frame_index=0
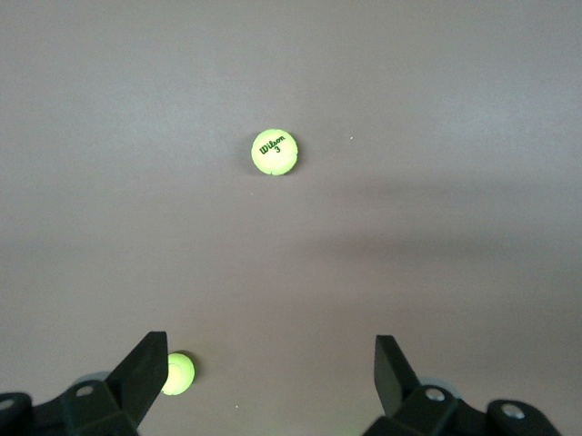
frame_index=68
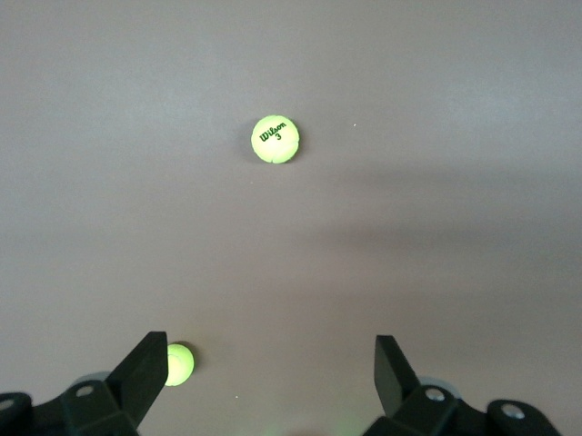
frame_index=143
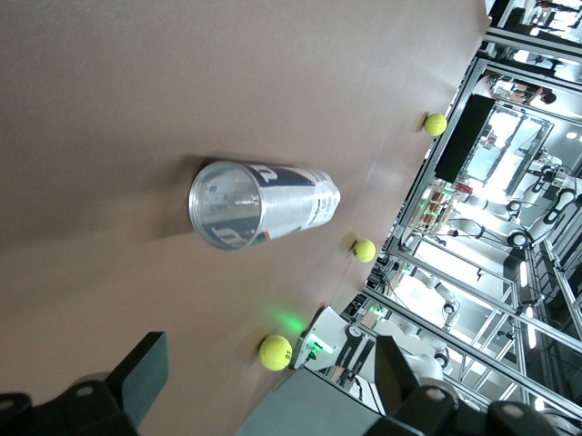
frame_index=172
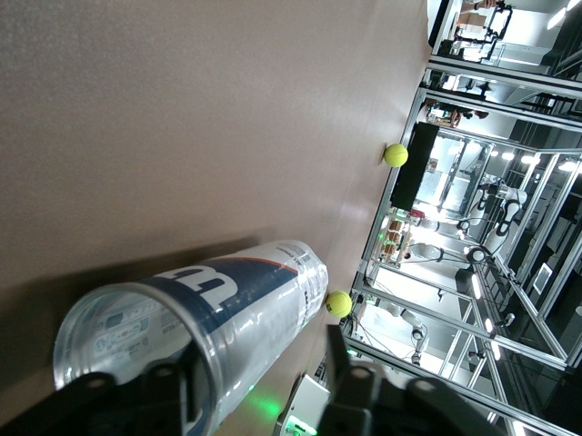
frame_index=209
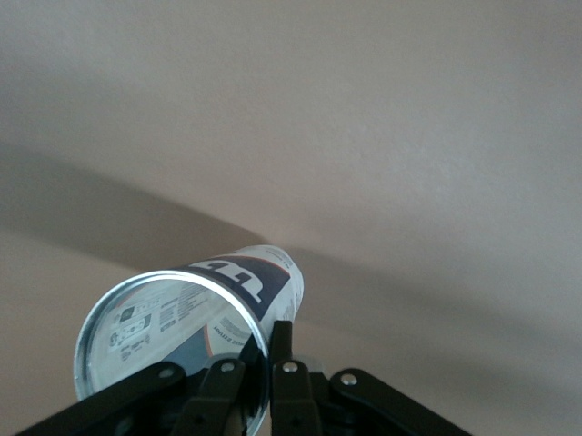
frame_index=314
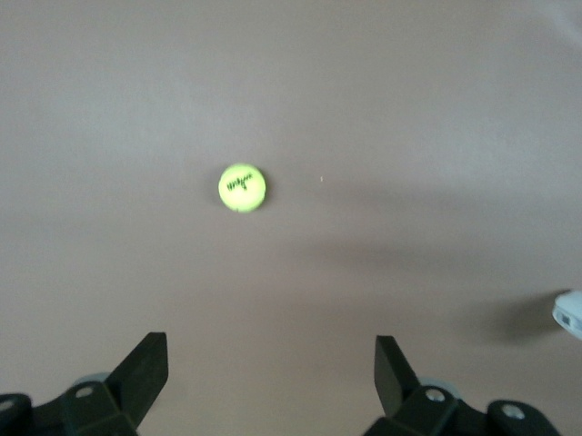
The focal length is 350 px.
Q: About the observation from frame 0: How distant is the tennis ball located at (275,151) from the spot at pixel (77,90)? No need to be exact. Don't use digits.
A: thirty-four centimetres
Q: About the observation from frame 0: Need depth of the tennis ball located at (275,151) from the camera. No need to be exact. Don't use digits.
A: fifty centimetres
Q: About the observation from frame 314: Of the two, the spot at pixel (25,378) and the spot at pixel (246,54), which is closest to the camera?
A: the spot at pixel (246,54)
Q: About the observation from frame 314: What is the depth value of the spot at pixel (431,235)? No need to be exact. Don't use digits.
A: fifty-eight centimetres
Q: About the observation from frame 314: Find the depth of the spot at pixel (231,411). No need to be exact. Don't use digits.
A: sixty-three centimetres
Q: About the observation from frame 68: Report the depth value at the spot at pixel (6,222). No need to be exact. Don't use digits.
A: fifty-eight centimetres
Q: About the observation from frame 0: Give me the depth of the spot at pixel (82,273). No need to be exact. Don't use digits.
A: sixty-one centimetres
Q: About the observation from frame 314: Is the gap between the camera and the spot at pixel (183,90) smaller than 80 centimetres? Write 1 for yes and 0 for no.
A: 1
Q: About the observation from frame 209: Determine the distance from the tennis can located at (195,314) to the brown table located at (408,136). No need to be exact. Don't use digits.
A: twenty-six centimetres
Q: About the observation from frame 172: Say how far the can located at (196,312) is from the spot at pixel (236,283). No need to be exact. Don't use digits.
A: four centimetres
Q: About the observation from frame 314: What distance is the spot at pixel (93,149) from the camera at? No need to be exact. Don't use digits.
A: fifty-four centimetres
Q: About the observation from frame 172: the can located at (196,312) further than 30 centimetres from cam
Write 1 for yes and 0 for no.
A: 0
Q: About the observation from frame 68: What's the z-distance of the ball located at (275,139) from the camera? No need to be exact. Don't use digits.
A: forty-nine centimetres
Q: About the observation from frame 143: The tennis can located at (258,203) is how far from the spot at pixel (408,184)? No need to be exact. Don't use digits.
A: one hundred twenty-five centimetres
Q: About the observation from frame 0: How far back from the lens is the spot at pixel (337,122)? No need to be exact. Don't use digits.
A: fifty-five centimetres
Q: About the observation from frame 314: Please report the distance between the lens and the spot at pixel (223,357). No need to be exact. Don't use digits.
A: sixty-one centimetres
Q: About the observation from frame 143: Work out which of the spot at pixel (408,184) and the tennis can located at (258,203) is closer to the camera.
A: the tennis can located at (258,203)
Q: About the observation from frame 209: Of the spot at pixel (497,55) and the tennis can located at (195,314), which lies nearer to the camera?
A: the tennis can located at (195,314)
